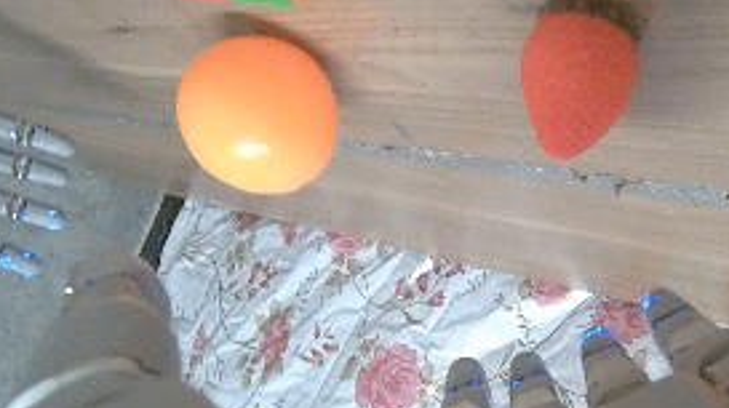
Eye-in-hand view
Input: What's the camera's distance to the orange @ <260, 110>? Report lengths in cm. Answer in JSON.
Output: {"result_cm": 30.3}
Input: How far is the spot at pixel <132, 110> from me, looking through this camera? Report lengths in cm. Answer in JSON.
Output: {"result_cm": 61.3}
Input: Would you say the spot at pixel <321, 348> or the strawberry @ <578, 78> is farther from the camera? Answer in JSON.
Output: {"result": "spot at pixel <321, 348>"}
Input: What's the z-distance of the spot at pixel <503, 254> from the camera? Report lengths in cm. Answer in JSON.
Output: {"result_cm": 55.5}
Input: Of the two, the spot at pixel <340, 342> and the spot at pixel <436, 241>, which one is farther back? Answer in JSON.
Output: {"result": "spot at pixel <340, 342>"}
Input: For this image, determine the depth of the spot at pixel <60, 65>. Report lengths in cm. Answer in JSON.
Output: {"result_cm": 57.0}
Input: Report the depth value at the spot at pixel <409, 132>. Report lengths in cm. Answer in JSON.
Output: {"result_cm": 37.6}
